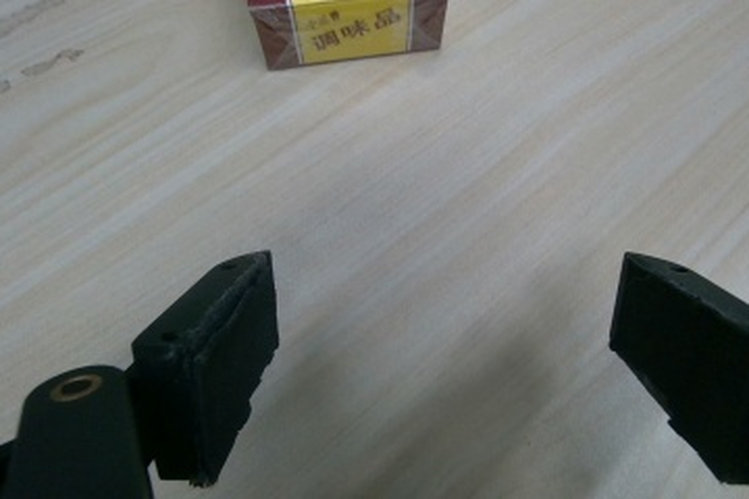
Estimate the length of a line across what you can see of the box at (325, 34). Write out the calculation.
Actual size ≈ 6.0 cm
Edge pixels: (259, 34), (442, 34)
Apparent size = 442 - 259 = 183 px
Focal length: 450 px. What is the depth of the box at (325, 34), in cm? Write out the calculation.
Depth = focal length × actual size / apparent size = 450 × 6.0 / 183 = 14.8 cm
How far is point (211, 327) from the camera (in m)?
0.069
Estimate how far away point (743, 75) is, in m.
0.162
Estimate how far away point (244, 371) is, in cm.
7.9
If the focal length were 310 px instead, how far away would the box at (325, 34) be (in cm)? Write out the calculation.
Depth = focal length × actual size / apparent size = 310 × 6.0 / 183 = 10.2 cm
